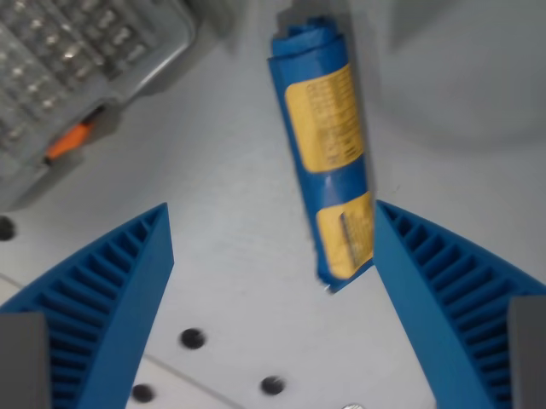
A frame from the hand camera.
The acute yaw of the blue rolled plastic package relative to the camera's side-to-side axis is 77 degrees.
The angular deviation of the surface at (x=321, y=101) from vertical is 82 degrees.
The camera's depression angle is 66 degrees.
